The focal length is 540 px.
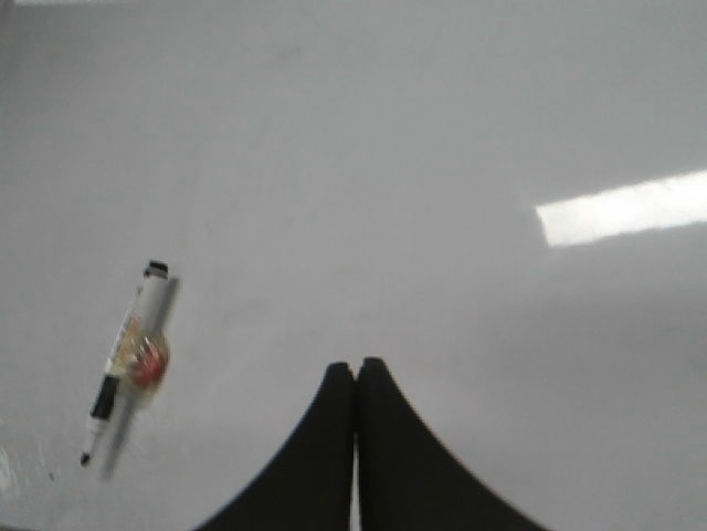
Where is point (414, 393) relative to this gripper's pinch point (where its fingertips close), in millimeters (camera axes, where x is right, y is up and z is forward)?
(28, -38, 154)

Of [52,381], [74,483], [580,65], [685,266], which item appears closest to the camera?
[685,266]

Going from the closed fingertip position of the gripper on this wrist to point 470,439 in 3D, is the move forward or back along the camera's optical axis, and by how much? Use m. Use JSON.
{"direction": "forward", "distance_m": 0.134}

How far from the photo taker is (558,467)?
0.231 metres

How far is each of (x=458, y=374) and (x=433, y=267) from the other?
0.057 metres

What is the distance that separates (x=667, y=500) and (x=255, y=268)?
247 millimetres

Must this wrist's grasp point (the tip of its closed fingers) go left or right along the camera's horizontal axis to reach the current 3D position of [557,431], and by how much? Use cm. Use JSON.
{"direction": "right", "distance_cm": 8.5}

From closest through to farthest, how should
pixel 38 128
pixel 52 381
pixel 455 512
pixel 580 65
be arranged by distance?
1. pixel 455 512
2. pixel 580 65
3. pixel 52 381
4. pixel 38 128

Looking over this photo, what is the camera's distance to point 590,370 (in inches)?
9.20

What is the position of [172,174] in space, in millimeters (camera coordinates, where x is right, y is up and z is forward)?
(-143, 61, 419)

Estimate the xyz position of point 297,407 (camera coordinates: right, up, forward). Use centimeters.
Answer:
(-3.4, -8.5, 30.2)

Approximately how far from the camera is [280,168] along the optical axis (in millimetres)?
364

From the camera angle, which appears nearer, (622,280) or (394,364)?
(622,280)

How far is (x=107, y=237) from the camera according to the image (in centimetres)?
43.8

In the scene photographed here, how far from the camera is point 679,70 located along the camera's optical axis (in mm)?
256

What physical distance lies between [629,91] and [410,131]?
11.4cm

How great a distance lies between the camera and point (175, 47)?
0.471 meters

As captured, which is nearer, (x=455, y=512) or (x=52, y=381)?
(x=455, y=512)

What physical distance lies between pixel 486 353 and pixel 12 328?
416 millimetres

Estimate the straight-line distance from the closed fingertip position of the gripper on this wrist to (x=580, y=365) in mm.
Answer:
154

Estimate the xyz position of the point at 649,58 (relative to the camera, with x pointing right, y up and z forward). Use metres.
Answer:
(0.141, 0.095, 0.264)

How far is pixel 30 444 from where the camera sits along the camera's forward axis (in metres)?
0.414

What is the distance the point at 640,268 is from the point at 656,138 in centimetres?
6.2

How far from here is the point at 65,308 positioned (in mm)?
440

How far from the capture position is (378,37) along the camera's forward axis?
1.165 ft

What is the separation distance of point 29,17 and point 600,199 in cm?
70.9
